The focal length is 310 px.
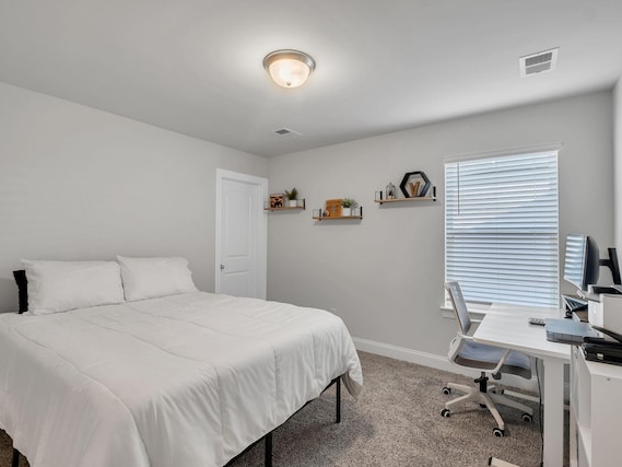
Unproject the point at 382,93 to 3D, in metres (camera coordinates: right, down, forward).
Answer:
(0.59, -1.16, 2.58)

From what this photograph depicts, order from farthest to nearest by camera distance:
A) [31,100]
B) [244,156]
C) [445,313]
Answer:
1. [244,156]
2. [445,313]
3. [31,100]

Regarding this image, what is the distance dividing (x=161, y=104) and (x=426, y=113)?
248 centimetres

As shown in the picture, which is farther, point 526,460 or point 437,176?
point 437,176

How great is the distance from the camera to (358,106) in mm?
2851

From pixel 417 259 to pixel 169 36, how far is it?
2933 mm

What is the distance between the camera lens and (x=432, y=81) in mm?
2377

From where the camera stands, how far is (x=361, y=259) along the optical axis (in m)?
3.82

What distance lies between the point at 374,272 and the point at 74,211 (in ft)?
10.2

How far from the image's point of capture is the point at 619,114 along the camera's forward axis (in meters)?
2.31

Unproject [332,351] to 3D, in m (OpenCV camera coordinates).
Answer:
(0.15, 0.81, 2.13)

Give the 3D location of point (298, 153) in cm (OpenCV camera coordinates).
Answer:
(-17, -113, 440)

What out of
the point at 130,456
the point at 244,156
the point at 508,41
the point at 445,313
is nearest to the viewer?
the point at 130,456

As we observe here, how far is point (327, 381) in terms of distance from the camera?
2.06 meters

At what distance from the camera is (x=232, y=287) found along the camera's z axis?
424 cm

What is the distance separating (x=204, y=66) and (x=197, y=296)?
193 cm

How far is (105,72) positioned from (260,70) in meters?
1.14

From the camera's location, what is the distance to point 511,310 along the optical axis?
2587 mm

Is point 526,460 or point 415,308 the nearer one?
point 526,460

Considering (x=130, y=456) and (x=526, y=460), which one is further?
(x=526, y=460)

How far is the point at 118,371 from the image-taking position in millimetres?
1302

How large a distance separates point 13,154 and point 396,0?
296 cm

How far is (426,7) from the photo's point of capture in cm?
161
